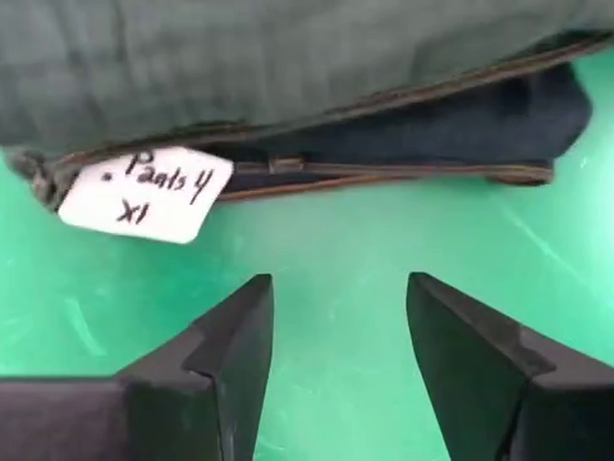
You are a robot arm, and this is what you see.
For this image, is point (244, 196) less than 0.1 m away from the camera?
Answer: no
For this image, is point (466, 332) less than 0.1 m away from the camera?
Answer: yes
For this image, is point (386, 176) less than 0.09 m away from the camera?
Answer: no
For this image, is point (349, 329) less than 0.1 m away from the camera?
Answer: no
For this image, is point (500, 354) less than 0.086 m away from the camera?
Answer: yes
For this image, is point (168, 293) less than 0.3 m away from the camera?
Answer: yes
